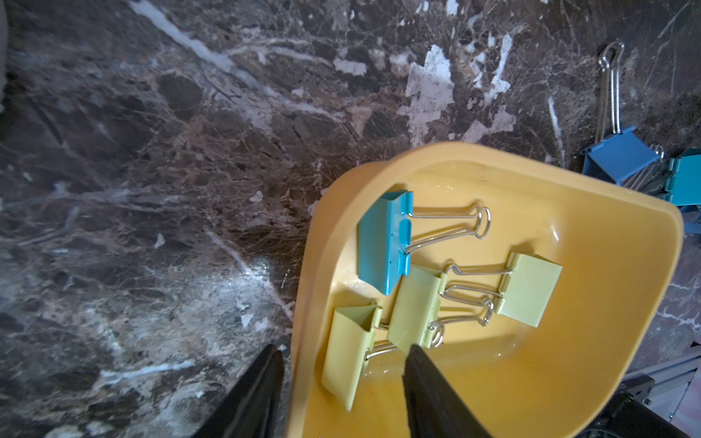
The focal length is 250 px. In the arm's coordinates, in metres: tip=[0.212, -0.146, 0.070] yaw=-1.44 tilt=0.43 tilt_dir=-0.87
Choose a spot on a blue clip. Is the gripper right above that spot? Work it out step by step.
Blue clip: at (385, 247)
Going straight down, the gripper lands at: (309, 283)
Offset right in the picture ≈ 0.037 m
Offset up in the picture ≈ 0.025 m
Picture right, in the arm's axes = (cos(yaw), sin(yaw)) = (cos(-1.44), sin(-1.44)) = (0.130, -0.991)
Picture up, in the arm's axes = (-sin(yaw), cos(yaw)) = (0.991, 0.130)
Move = offset right × picture right + offset up × picture up = 0.037 × (0.130, -0.991) + 0.025 × (0.991, 0.130) = (0.030, -0.033) m
Goal = tip + move = (0.212, -0.146) + (0.030, -0.033) = (0.242, -0.179) m
Length of the move = √(0.030² + (-0.033)²) = 0.045 m
Lined up (within 0.02 m)? 0.045 ≥ 0.02, so no
